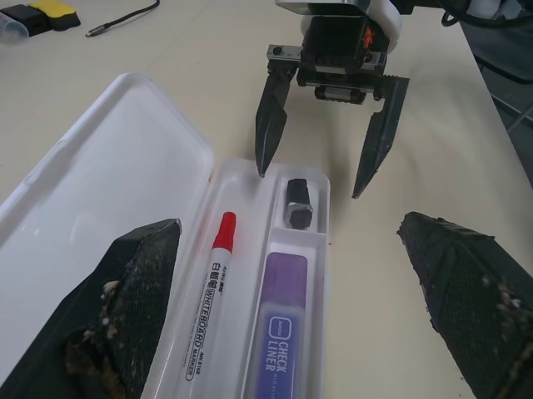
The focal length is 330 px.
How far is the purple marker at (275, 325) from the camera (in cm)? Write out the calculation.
Real span: about 2.5 cm
Opposite edges: (257, 325), (303, 327)
Span in pixels = sqrt((303 - 257)^2 + (327 - 325)^2) = 46 px
Distance = focal length * real span / span in pixels = 330 * 2.5 / 46 = 17.9 cm
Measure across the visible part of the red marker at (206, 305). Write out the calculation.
Real span: about 1.3 cm
Opposite edges: (198, 304), (220, 309)
Span in pixels = sqrt((220 - 198)^2 + (309 - 304)^2) = 23 px
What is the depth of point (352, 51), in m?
0.189
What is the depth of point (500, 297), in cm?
6.2
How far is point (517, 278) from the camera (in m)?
0.063
